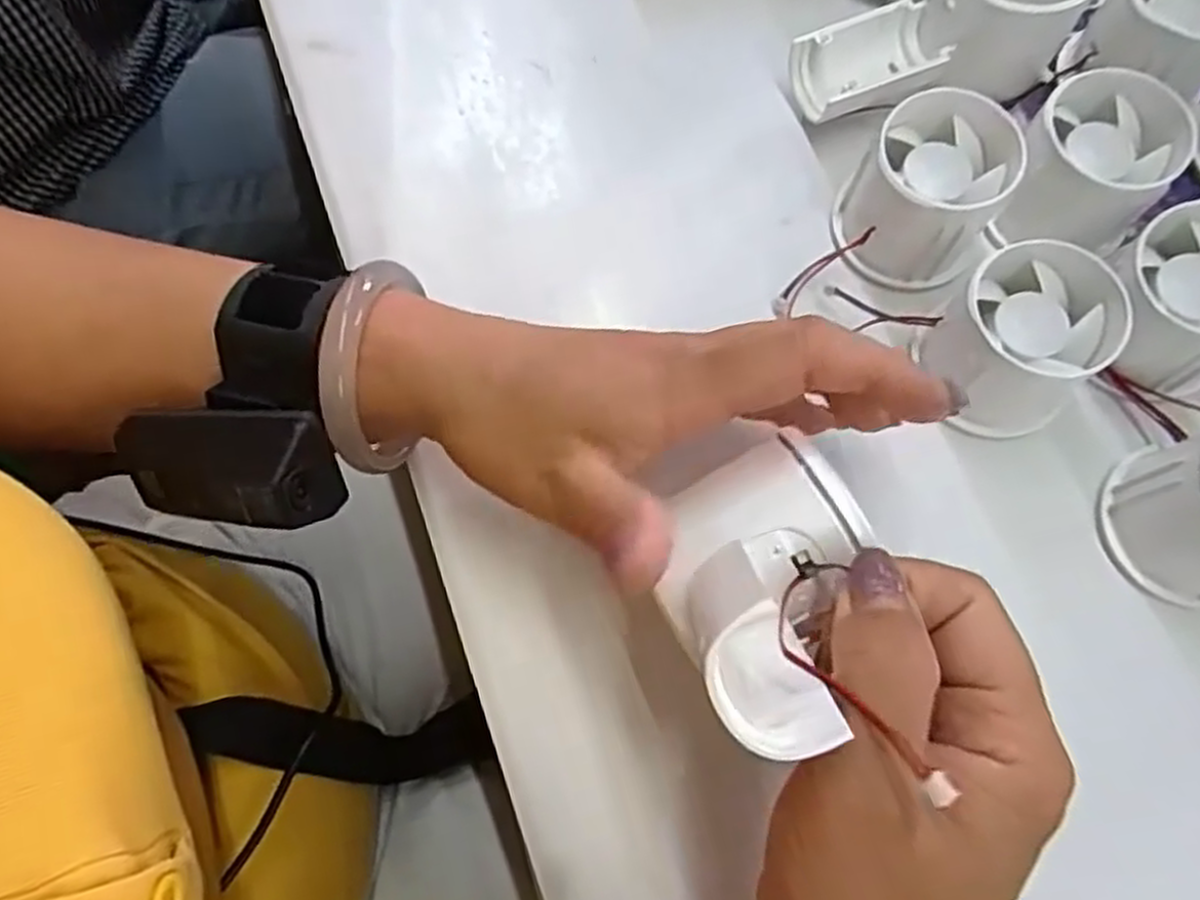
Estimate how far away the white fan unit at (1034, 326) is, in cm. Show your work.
Endpoints: (949, 423), (1113, 270)
Physical size ≈ 7.9 cm
Size in the image = √((1113 − 949)² + (423 − 270)²) = 224 px
Focal length ≈ 810 px
Distance = focal length × physical size / size in the image = 810 × 7.9 / 224 = 28.6 cm
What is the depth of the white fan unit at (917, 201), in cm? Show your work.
Endpoints: (985, 96), (873, 281)
Physical size ≈ 8.2 cm
Size in the image = √((985 − 873)² + (281 − 96)²) = 216 px
Distance = focal length × physical size / size in the image = 810 × 8.2 / 216 = 30.7 cm
